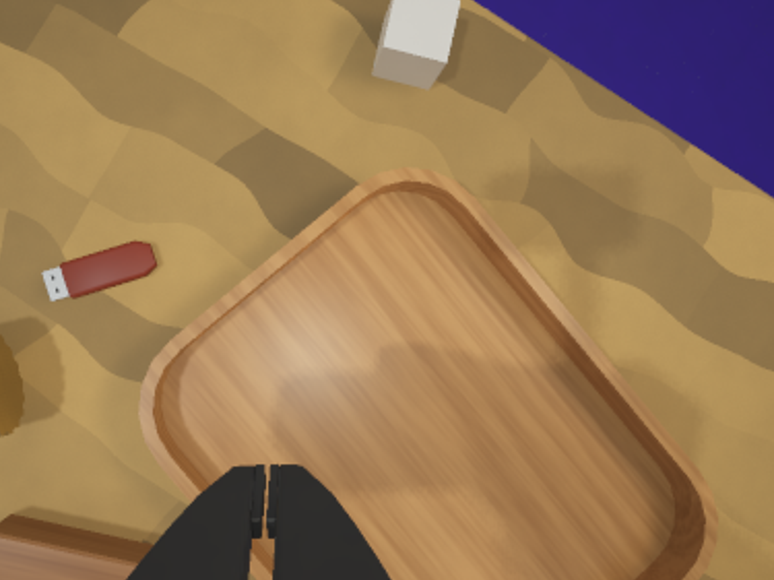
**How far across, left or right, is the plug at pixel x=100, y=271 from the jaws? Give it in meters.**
0.085 m to the left

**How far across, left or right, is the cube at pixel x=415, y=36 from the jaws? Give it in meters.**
0.059 m to the right

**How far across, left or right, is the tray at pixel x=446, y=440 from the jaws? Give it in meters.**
0.078 m to the right

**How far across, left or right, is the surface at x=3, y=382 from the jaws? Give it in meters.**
0.122 m to the left

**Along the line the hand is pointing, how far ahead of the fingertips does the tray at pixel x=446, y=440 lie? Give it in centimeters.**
about 11.8 cm

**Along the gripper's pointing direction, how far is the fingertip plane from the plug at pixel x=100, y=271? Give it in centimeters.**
about 14.3 cm

